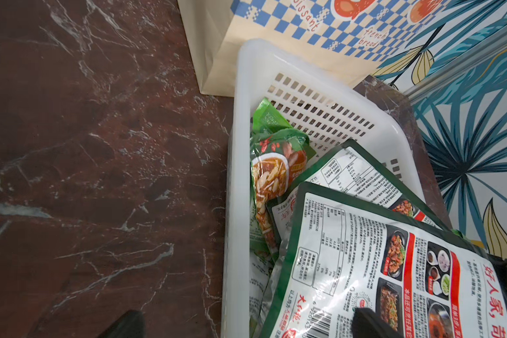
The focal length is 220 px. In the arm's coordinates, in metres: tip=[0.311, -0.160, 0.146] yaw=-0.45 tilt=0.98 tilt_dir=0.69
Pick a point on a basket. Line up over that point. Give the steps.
Basket: at (230, 235)
Spot straight below the gripper: (169, 303)
Gap right in the image ≈ 0.009 m
Gap up in the image ≈ 0.041 m
Image right, in the arm's axes = (cos(yaw), sin(yaw)) = (cos(-0.45), sin(-0.45)) = (0.900, -0.435)
Image up, in the arm's axes = (-sin(yaw), cos(yaw)) = (0.435, 0.900)
Move = gap right * image right + gap up * image up = 0.009 * (0.900, -0.435) + 0.041 * (0.435, 0.900) = (0.026, 0.033) m
New position = tip + move = (0.311, -0.160) + (0.026, 0.033) = (0.337, -0.127) m
Distance to move = sqrt(0.026^2 + 0.033^2) = 0.042 m
Lined up before the move (within 0.02 m)? 0.042 >= 0.02, so no
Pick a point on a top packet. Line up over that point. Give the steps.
Top packet: at (375, 270)
Spot straight below the gripper: (169, 303)
Gap right in the image ≈ 0.143 m
Gap up in the image ≈ 0.024 m
Image right, in the arm's axes = (cos(yaw), sin(yaw)) = (cos(-0.45), sin(-0.45)) = (0.900, -0.435)
Image up, in the arm's axes = (-sin(yaw), cos(yaw)) = (0.435, 0.900)
Move = gap right * image right + gap up * image up = 0.143 * (0.900, -0.435) + 0.024 * (0.435, 0.900) = (0.139, -0.041) m
New position = tip + move = (0.311, -0.160) + (0.139, -0.041) = (0.450, -0.201) m
Distance to move = sqrt(0.139^2 + (-0.041)^2) = 0.145 m
Lined up before the move (within 0.02 m)? 0.145 >= 0.02, so no
